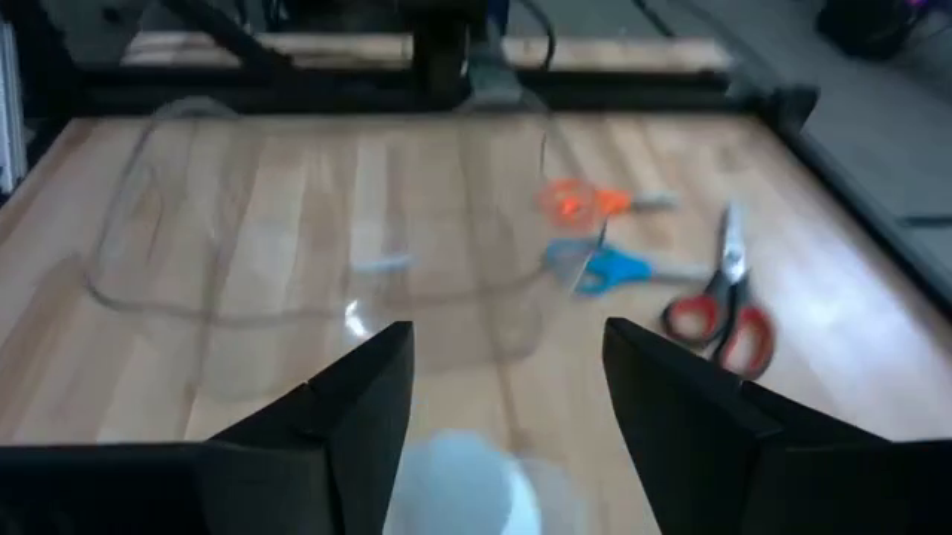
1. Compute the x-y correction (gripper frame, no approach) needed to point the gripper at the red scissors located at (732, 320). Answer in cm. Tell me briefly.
Move 17.5 centimeters right and 10.2 centimeters down.
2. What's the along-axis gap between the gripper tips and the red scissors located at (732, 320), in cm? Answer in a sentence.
Along the gripper's pointing direction, the red scissors located at (732, 320) lie ahead of the fingertips by 21.6 centimeters.
